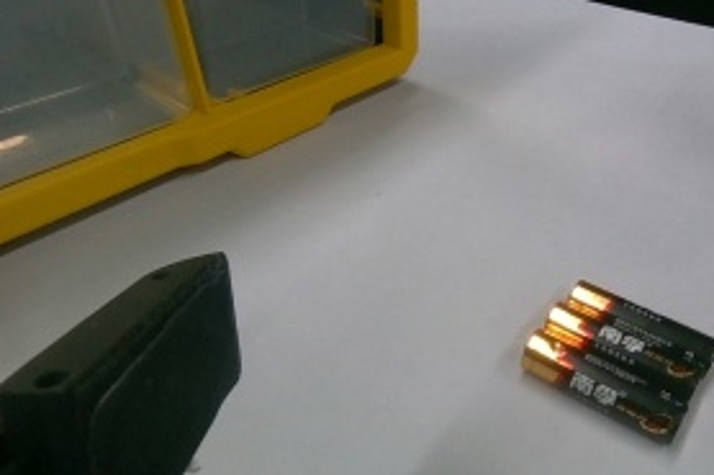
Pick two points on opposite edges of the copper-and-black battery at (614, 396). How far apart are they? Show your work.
Actual size ≈ 4.9 cm
Opposite edges: (525, 346), (675, 430)
Size in the image = √((675 - 525)² + (430 - 346)²) = 172 px
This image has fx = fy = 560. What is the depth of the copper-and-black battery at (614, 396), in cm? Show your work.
Distance = focal length · actual size / size in the image = 560 · 4.9 / 172 = 16.0 cm
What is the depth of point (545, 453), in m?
0.159
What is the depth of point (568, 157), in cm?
28.4
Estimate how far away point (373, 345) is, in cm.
18.8
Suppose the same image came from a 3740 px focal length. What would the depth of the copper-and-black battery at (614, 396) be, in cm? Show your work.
Distance = focal length · actual size / size in the image = 3740 · 4.9 / 172 = 106.5 cm
